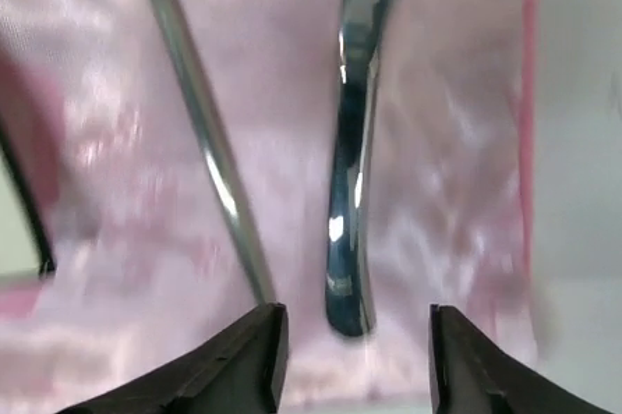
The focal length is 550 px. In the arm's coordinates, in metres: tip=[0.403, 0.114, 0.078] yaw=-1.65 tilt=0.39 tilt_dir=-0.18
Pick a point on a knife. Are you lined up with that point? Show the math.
Knife: at (353, 195)
Going straight down, the gripper lands at: (356, 232)
Error right in the picture ≈ 0.000 m
Error up in the picture ≈ 0.014 m
Picture right, in the arm's axes = (cos(yaw), sin(yaw)) = (cos(-1.65), sin(-1.65)) = (-0.079, -0.997)
Picture up, in the arm's axes = (-sin(yaw), cos(yaw)) = (0.997, -0.079)
Move = error right × picture right + error up × picture up = 0.000 × (-0.079, -0.997) + 0.014 × (0.997, -0.079) = (0.014, -0.001) m
New position = tip + move = (0.403, 0.114) + (0.014, -0.001) = (0.417, 0.113) m
Length of the move = √(0.014² + (-0.001)²) = 0.014 m
Lined up (within 0.02 m)? 0.014 < 0.02, so yes
